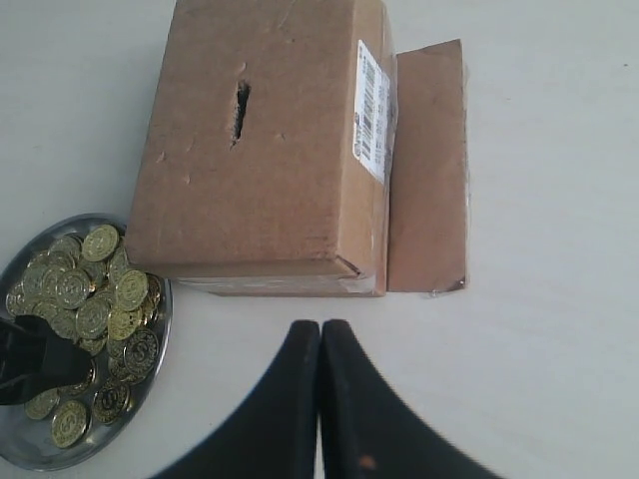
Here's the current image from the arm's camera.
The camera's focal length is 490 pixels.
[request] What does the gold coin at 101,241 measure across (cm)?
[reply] approximately 3.4 cm
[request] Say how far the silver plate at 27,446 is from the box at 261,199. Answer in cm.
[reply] approximately 29.3 cm
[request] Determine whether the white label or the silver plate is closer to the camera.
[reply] the white label
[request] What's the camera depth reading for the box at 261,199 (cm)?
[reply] approximately 26.2 cm
